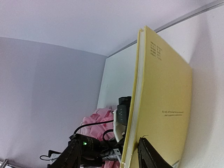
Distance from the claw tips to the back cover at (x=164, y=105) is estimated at 7.8 cm.
